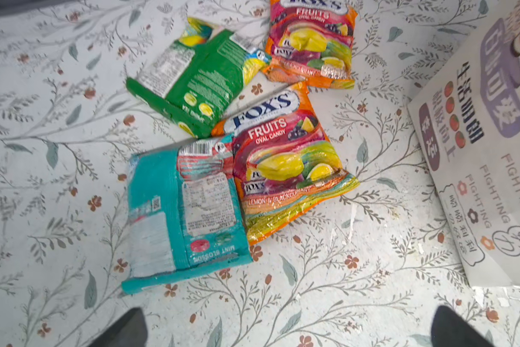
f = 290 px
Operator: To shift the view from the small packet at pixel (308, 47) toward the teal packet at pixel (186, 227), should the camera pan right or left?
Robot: Left.
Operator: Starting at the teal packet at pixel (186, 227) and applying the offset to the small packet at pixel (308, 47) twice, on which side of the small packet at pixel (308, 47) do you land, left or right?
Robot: Right.
